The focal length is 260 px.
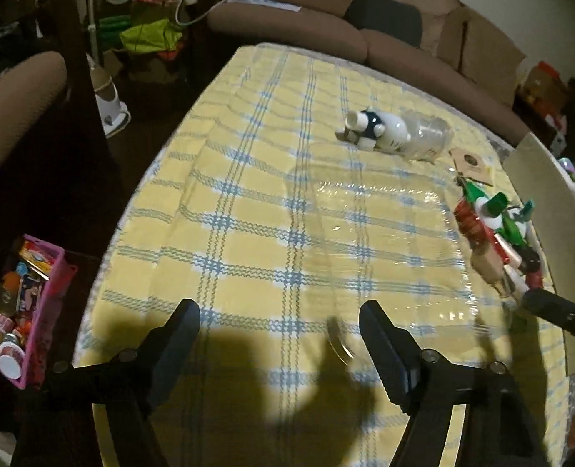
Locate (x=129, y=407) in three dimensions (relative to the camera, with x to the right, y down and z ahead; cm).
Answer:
(-4.2, 4.7, 4.8)

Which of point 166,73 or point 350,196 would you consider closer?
point 350,196

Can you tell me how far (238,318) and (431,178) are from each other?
8.55 inches

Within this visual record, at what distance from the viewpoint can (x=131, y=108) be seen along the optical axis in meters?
0.84

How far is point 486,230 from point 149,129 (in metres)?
0.98

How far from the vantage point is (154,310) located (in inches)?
4.62

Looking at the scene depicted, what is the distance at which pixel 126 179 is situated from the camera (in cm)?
65.6

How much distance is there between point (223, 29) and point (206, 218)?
92.8cm

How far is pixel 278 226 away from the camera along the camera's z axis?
0.16m

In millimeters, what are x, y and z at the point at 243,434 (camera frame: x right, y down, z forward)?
(-20, 97, 95)

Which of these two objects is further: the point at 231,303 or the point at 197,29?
the point at 197,29

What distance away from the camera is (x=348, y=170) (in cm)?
20.9

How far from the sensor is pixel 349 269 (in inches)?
6.24

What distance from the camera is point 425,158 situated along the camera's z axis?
0.25m

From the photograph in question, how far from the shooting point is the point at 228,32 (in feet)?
2.32

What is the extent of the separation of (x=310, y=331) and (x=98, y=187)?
0.78 metres

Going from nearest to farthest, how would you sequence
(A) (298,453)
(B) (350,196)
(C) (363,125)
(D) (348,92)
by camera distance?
(A) (298,453) < (B) (350,196) < (C) (363,125) < (D) (348,92)

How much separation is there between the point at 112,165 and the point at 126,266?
2.486ft

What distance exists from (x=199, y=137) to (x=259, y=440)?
20.7cm

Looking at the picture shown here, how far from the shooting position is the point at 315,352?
127mm

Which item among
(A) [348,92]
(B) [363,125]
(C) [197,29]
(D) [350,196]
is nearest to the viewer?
(D) [350,196]

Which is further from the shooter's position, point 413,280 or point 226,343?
point 413,280

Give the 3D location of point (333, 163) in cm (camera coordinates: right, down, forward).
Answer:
(3.9, -5.9, 20.9)
